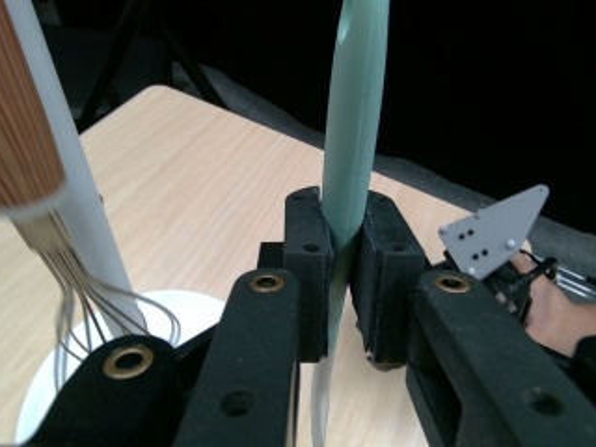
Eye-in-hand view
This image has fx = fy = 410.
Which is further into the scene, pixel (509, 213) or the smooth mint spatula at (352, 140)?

Pixel (509, 213)

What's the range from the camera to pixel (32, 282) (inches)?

15.9 inches

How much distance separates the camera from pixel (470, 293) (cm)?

7.2 centimeters

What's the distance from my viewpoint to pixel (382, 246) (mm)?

86 millimeters

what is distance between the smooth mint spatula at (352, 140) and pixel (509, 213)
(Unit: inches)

9.6 inches

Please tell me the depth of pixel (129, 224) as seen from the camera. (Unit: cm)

46.3 centimeters

